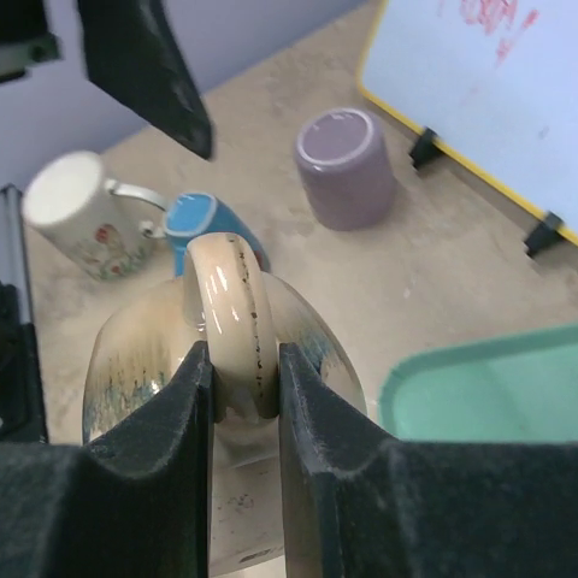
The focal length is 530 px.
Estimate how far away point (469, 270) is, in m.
0.460
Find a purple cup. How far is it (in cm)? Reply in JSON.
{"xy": [346, 166], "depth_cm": 45.6}
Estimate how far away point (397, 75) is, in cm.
54.3
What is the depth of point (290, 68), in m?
0.686
